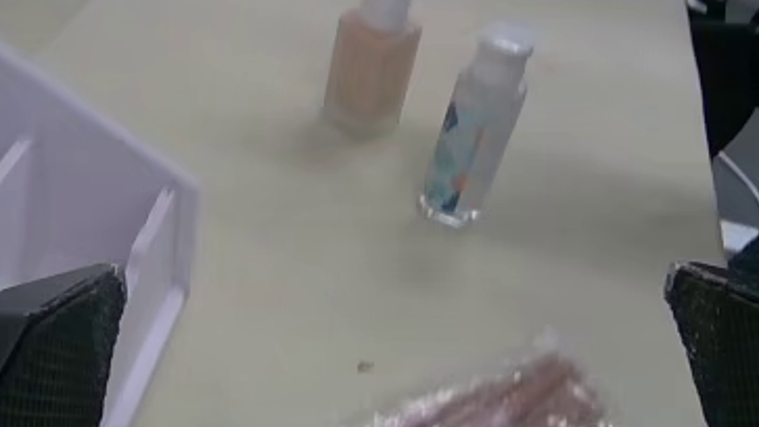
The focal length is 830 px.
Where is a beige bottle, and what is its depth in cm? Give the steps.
Position in the image: (377, 38)
Edges: (338, 24), (418, 40)
Apparent size = √((418 - 338)² + (40 - 24)²) = 82 px
Real size ≈ 4.1 cm
Depth = focal length · real size / apparent size = 830 · 4.1 / 82 = 41.5 cm
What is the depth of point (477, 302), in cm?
36.7
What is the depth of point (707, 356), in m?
0.094
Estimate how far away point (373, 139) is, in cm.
44.7
